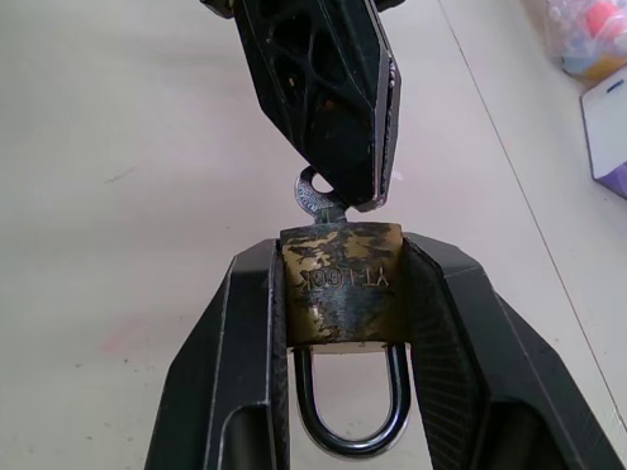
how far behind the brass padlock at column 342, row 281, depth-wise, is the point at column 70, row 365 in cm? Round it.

7

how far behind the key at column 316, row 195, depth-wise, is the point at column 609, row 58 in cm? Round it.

26

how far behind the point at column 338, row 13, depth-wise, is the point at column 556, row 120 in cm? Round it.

27

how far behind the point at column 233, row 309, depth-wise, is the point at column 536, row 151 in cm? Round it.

26

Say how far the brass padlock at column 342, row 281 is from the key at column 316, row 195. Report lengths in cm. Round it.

3

